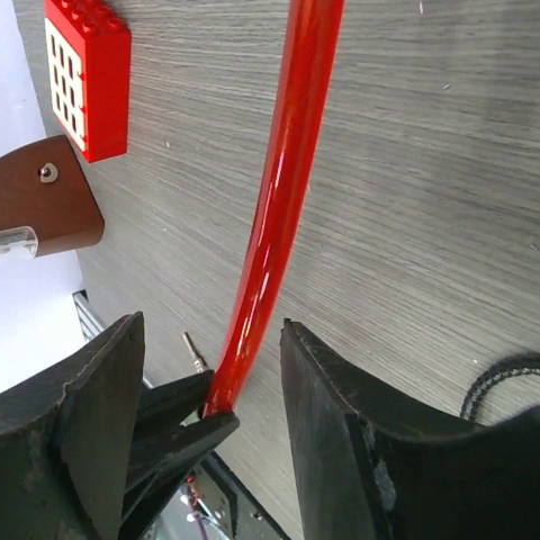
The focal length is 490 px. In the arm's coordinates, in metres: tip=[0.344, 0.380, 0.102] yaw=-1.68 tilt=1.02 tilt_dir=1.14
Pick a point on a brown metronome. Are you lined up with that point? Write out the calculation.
Brown metronome: at (20, 207)
Going straight down, the gripper lands at: (248, 309)
Offset right in the image ~ -0.349 m
Offset up in the image ~ -0.116 m (measured parallel to the ground, though from here the point appears above the landing spot)
Image right, in the arm's axes = (cos(yaw), sin(yaw)) = (cos(-1.68), sin(-1.68)) = (-0.109, -0.994)
Image up, in the arm's axes = (-sin(yaw), cos(yaw)) = (0.994, -0.109)
Move = offset right * image right + offset up * image up = -0.349 * (-0.109, -0.994) + (-0.116) * (0.994, -0.109) = (-0.077, 0.360) m
Goal = tip + move = (0.344, 0.380) + (-0.077, 0.360) = (0.267, 0.740) m
Length of the move = sqrt((-0.077)**2 + 0.360**2) = 0.368 m
Lined up (within 0.02 m)? 0.368 >= 0.02, so no
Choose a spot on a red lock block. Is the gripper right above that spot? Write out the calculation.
Red lock block: at (87, 34)
Going straight down, the gripper lands at: (248, 309)
Offset right in the image ~ -0.215 m
Offset up in the image ~ 0.049 m
Image right, in the arm's axes = (cos(yaw), sin(yaw)) = (cos(-1.68), sin(-1.68)) = (-0.109, -0.994)
Image up, in the arm's axes = (-sin(yaw), cos(yaw)) = (0.994, -0.109)
Move = offset right * image right + offset up * image up = -0.215 * (-0.109, -0.994) + 0.049 * (0.994, -0.109) = (0.072, 0.208) m
Goal = tip + move = (0.344, 0.380) + (0.072, 0.208) = (0.416, 0.588) m
Length of the move = sqrt(0.072**2 + 0.208**2) = 0.220 m
Lined up (within 0.02 m)? 0.220 >= 0.02, so no
